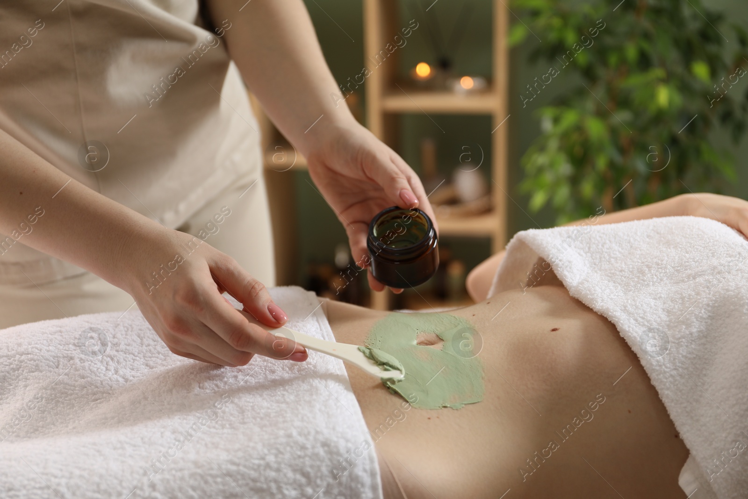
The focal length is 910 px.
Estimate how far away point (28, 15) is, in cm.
84.9
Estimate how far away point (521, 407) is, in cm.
74.8
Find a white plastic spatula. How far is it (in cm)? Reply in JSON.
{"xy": [339, 351], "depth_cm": 75.3}
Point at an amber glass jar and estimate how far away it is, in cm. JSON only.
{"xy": [402, 248], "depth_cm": 84.1}
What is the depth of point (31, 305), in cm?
90.9
